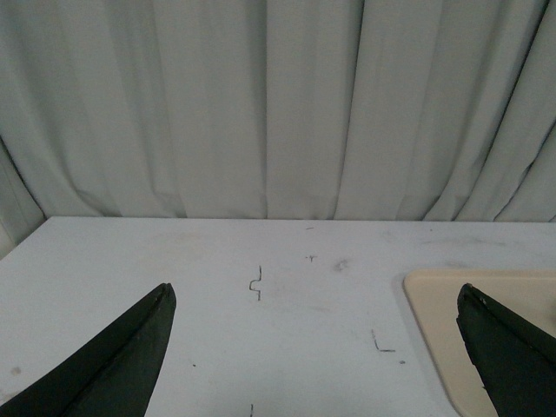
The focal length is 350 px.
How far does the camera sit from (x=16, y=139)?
52.7 cm

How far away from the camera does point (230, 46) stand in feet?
1.469

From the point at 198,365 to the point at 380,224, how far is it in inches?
15.38

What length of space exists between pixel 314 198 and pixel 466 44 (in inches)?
11.86

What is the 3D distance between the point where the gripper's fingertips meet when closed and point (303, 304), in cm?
36.0

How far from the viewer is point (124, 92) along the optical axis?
475 millimetres

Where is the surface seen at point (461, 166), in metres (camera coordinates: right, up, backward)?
(0.290, 0.074, -0.543)

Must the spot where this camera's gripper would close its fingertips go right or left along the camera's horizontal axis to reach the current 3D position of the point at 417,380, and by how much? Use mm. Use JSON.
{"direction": "right", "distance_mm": 135}

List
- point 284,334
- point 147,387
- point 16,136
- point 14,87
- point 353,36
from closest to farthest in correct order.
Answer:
point 147,387 → point 284,334 → point 353,36 → point 14,87 → point 16,136

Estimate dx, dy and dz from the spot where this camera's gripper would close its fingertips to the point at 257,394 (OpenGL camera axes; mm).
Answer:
(-29, -158, -240)

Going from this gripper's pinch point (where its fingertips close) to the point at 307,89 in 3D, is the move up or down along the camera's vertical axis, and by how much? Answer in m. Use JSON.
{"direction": "up", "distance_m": 0.190}

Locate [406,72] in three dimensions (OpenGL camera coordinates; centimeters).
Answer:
(17.1, 18.8, -45.9)

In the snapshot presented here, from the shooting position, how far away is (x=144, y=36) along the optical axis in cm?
44.9

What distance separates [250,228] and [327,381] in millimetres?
304

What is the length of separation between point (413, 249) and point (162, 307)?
1.709 ft

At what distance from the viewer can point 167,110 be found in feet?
1.627

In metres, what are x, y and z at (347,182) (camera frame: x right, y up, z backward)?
(0.113, 0.051, -0.559)

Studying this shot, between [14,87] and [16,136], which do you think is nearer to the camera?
[14,87]

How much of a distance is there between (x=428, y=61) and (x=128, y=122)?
0.424 m

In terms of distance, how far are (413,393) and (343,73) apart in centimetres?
38.8

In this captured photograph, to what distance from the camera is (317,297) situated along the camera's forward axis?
459mm

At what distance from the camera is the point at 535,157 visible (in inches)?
20.98

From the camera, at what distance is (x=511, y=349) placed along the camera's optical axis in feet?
0.261

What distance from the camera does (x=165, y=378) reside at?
0.356 meters

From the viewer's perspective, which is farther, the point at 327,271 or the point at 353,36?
the point at 327,271

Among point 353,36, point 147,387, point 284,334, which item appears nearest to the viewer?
point 147,387

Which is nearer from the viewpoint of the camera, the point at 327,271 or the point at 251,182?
the point at 327,271
